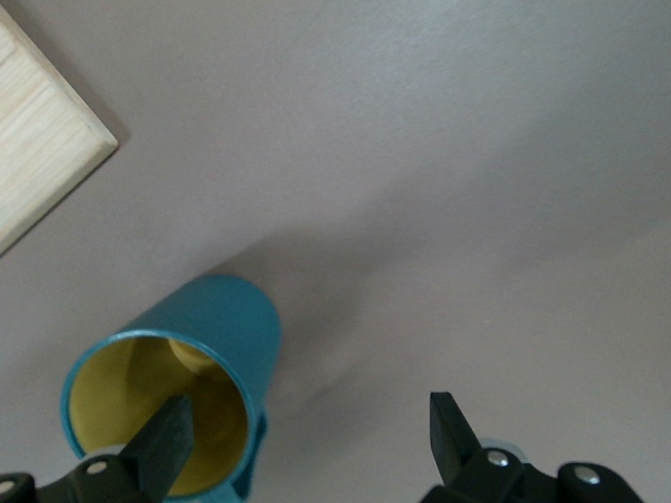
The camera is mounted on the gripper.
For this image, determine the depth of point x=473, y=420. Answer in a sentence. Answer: Point x=473, y=420 sits 26.7 centimeters from the camera.
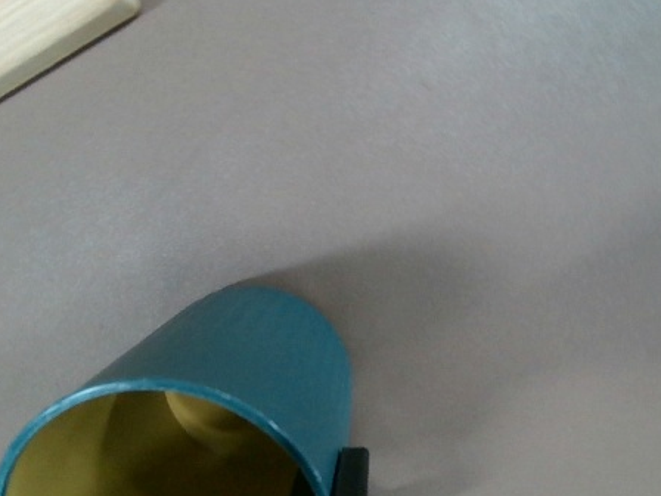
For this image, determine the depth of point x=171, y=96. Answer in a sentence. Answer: Point x=171, y=96 sits 20.6 centimeters from the camera.
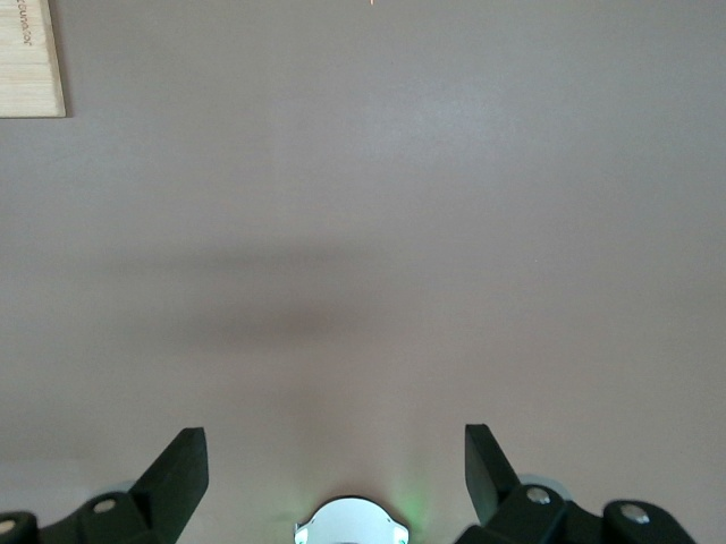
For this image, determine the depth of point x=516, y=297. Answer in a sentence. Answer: Point x=516, y=297 sits 64.0 centimeters from the camera.
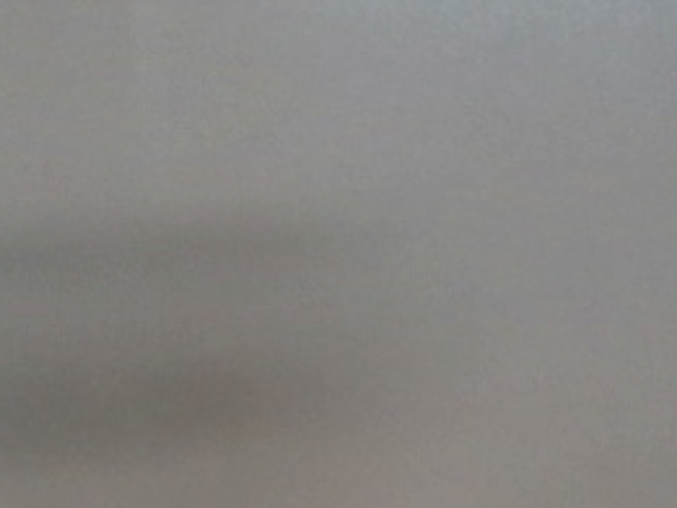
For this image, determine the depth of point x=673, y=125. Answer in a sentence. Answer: Point x=673, y=125 sits 61.0 centimeters from the camera.
